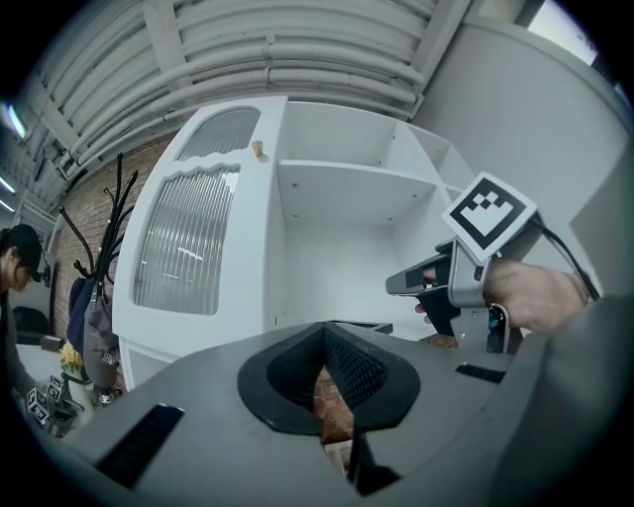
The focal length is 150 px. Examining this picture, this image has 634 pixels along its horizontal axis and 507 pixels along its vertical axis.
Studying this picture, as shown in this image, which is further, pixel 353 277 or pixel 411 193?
pixel 353 277

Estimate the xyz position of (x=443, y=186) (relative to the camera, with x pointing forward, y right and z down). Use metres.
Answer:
(0.305, 0.320, -0.175)

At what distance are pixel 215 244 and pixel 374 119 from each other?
1.956 feet

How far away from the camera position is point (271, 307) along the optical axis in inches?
7.79

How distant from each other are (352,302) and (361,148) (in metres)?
0.569

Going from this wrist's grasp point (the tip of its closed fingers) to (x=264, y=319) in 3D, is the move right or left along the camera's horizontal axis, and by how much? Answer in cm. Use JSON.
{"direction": "left", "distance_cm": 7.1}

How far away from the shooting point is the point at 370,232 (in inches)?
20.02

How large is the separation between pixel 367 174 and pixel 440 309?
10.80 inches

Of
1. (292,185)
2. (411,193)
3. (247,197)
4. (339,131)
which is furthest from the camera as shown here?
(339,131)

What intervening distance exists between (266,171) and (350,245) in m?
0.341

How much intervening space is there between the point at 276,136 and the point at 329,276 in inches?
15.02

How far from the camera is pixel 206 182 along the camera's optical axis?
0.212 m

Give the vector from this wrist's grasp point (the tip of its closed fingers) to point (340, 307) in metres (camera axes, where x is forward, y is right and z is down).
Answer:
(0.314, 0.051, 0.106)

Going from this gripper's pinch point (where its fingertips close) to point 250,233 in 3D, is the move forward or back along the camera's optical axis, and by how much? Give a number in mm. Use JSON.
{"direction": "forward", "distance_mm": 73}

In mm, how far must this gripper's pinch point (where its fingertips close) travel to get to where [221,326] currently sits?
131

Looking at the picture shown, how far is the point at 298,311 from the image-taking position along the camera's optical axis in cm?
40.4

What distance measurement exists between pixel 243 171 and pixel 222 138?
0.528ft

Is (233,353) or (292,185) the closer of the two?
(233,353)

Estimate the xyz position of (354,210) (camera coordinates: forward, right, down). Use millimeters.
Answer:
(415, 97, -125)

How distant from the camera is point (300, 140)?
0.461 meters

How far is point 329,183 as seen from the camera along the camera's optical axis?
30.7 centimetres

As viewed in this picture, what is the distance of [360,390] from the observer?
0.220 feet

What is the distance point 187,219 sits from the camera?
0.620ft

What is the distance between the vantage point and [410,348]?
0.214 feet

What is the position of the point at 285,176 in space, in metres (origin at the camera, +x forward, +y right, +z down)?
(0.276, -0.069, -0.155)

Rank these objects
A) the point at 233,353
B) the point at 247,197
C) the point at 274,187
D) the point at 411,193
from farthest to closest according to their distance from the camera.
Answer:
the point at 411,193
the point at 274,187
the point at 247,197
the point at 233,353

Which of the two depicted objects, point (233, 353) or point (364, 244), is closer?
point (233, 353)
